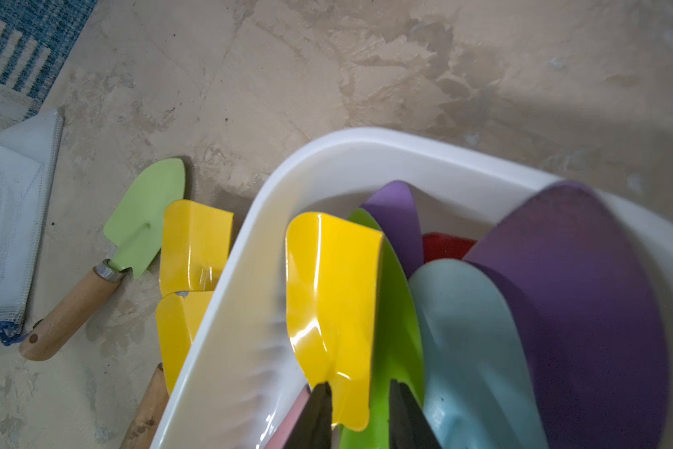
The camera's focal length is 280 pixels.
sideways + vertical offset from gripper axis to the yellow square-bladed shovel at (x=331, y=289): 0.011 m left; 0.024 m up
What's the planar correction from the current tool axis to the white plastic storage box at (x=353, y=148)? 0.003 m left; 0.070 m up
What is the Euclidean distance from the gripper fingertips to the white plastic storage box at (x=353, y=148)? 0.088 m
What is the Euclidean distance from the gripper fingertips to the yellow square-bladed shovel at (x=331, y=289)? 0.038 m
